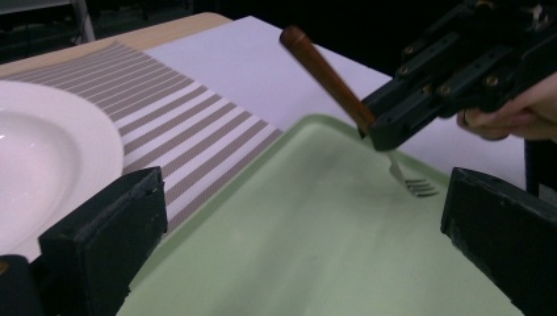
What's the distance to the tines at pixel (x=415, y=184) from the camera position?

approximately 11.8in

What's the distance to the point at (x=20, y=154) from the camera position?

approximately 8.9in

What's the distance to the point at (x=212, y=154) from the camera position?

approximately 10.9in

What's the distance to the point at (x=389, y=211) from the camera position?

approximately 10.5in

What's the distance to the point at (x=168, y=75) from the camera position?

approximately 14.1in

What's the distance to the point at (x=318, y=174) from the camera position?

approximately 11.1in

